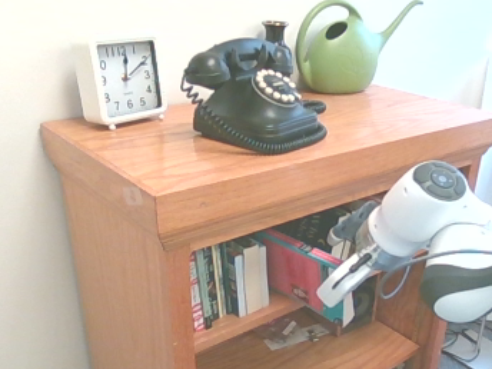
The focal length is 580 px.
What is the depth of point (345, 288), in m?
0.846
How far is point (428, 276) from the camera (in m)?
0.753
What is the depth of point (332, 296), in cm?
86.8
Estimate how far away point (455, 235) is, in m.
0.768
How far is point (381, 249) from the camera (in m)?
0.827
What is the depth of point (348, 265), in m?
0.851
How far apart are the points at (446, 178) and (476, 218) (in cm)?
7.0
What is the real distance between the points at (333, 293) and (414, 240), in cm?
14.8
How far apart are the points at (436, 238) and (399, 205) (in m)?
0.076
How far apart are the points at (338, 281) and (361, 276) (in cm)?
3.8
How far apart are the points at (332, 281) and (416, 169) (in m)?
0.206
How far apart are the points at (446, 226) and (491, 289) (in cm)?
11.8
